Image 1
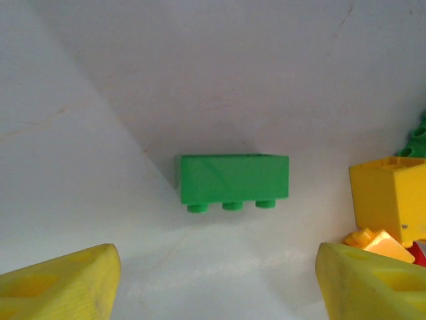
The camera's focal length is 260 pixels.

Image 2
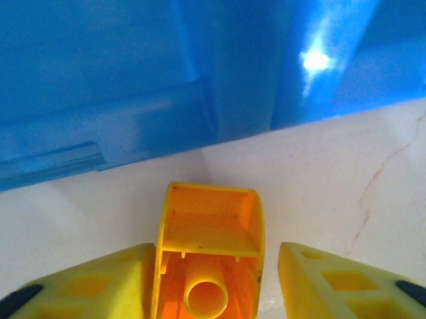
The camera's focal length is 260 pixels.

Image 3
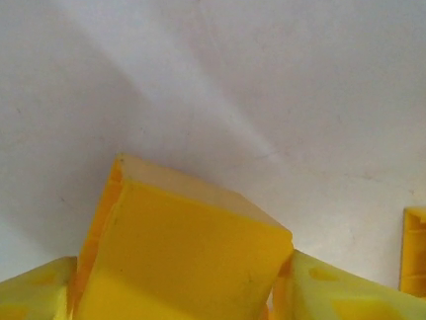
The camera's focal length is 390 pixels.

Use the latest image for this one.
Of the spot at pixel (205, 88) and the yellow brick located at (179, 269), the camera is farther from the spot at pixel (205, 88).
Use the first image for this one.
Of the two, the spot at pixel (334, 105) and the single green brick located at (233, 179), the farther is the spot at pixel (334, 105).
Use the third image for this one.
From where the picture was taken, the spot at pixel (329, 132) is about 12.8 centimetres away.
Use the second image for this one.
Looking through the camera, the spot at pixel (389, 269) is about 12.4 centimetres away.
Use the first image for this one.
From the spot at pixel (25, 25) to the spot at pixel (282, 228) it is 16.2 centimetres.
